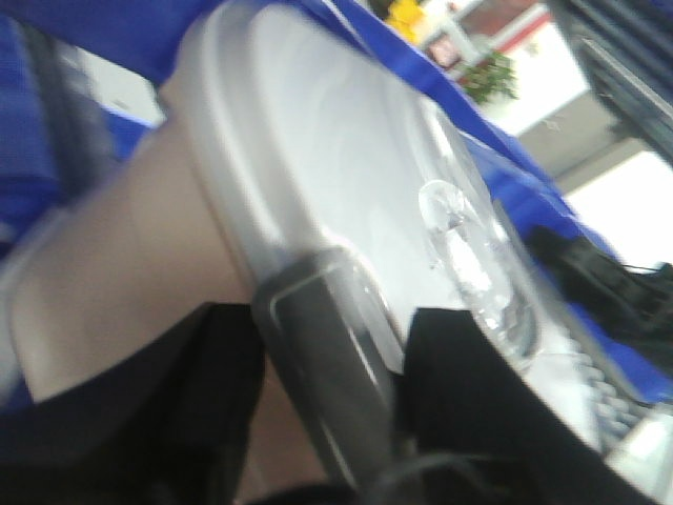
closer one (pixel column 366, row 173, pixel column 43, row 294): Pixel column 366, row 173
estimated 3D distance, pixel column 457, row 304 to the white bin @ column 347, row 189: 0.06m
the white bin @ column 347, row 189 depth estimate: 0.15m
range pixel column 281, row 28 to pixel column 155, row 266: 0.08m
